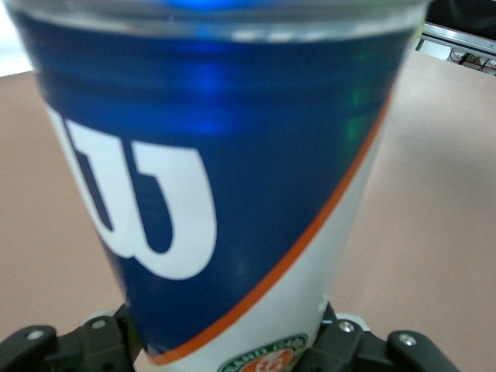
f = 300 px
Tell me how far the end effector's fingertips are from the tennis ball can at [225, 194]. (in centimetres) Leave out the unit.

10.7

